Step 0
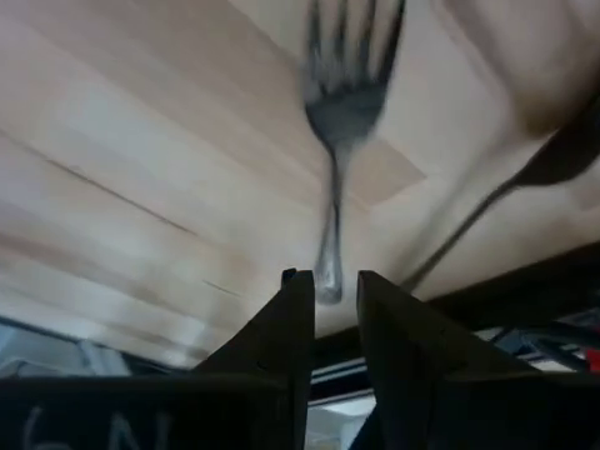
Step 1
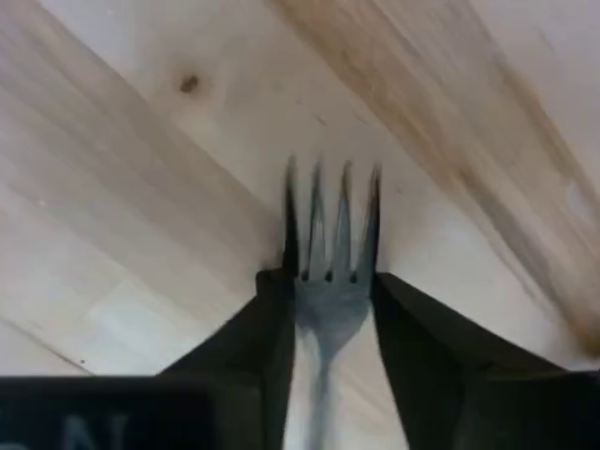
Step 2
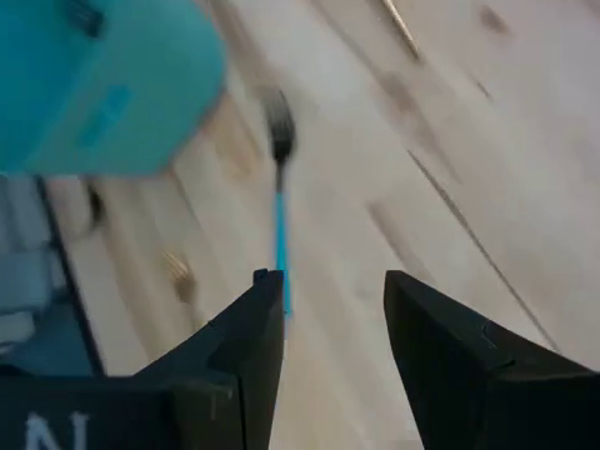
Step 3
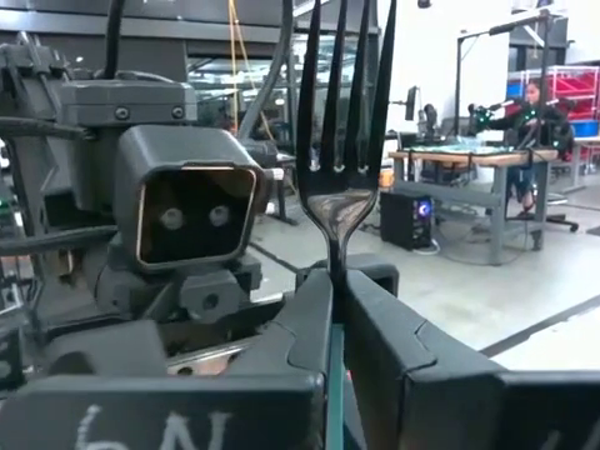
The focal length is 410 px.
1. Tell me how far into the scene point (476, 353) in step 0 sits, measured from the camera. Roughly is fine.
Maybe 65 mm.
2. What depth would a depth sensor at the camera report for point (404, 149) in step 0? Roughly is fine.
130 mm, roughly.
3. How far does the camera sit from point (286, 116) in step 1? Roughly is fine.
The camera is 74 mm from point (286, 116) in step 1.
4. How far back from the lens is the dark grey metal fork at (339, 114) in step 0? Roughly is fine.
It's roughly 122 mm from the lens.
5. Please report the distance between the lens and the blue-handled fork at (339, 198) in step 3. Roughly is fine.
It's about 107 mm away.
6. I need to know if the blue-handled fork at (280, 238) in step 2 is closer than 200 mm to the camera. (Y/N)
N.
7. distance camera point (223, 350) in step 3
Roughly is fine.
Approximately 158 mm.
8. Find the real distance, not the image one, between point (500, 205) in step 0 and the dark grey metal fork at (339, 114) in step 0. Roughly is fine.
Around 72 mm.
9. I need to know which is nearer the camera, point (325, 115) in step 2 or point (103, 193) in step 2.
Point (325, 115) in step 2 is nearer the lens.
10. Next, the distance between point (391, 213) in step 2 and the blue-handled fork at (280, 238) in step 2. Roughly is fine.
About 88 mm apart.
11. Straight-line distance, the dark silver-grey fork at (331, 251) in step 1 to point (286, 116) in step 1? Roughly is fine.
Estimated: 32 mm.
